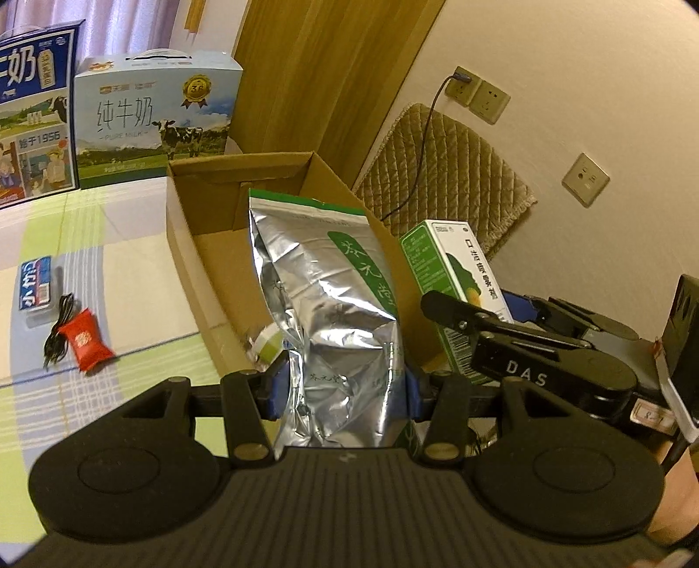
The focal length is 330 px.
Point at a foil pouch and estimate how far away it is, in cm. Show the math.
Position in the image: (321, 267)
Endpoints: (276, 322), (396, 309)
Span in the image = √((396 − 276)² + (322 − 309)²) = 121 px
Actual span ≈ 5.1 cm
Depth = focal length × actual span / span in the image = 330 × 5.1 / 121 = 13.9 cm
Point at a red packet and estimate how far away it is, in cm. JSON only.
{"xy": [81, 330], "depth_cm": 25.9}
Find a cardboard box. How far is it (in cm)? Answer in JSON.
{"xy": [153, 107], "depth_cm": 38.1}
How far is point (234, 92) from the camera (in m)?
0.444
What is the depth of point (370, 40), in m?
0.637
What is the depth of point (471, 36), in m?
0.611
